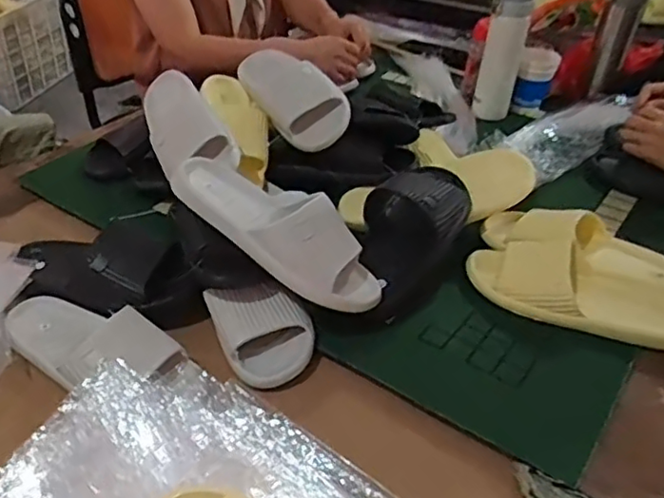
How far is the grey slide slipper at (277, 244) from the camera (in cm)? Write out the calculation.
Edges: (198, 156), (377, 304)
Real size across the line of sight ≈ 26.9 cm
Size in the image = √((377 − 198)² + (304 − 156)²) = 232 px
Focal length ≈ 610 px
Depth = focal length × real size / size in the image = 610 × 26.9 / 232 = 70.7 cm
